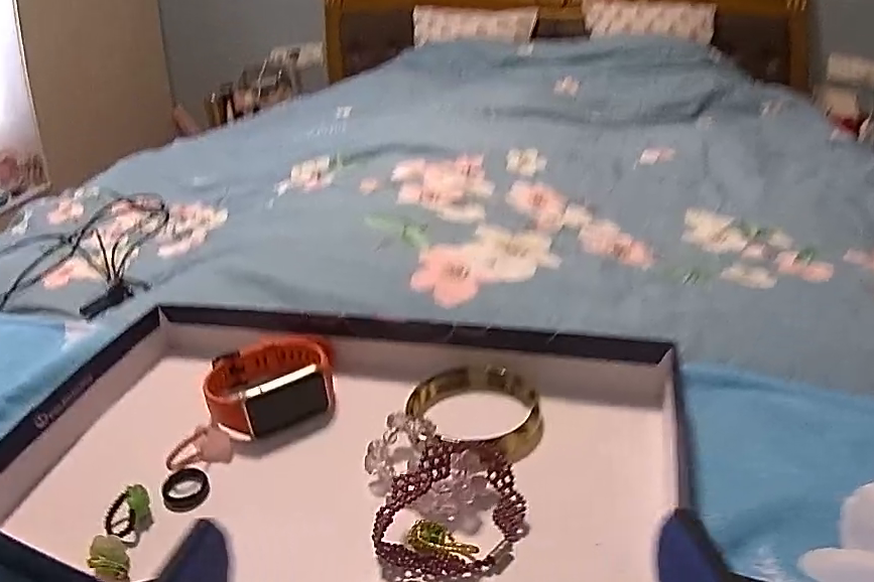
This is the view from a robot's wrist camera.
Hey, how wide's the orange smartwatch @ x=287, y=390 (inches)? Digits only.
2.5
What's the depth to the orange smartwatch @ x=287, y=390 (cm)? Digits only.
28.3
